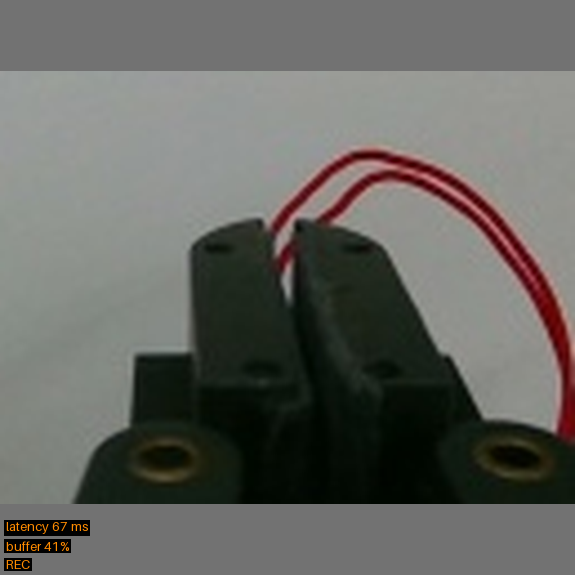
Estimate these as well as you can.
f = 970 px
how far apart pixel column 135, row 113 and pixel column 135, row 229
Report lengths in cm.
A string stretched from pixel column 135, row 113 to pixel column 135, row 229 would measure 3 centimeters.
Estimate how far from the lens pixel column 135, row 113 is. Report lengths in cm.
The range from the camera to pixel column 135, row 113 is 22 centimeters.
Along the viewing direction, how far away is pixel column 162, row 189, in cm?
Pixel column 162, row 189 has a depth from the camera of 20 centimeters.
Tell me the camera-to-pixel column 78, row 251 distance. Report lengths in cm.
In this image, the depth of pixel column 78, row 251 is roughly 19 centimeters.
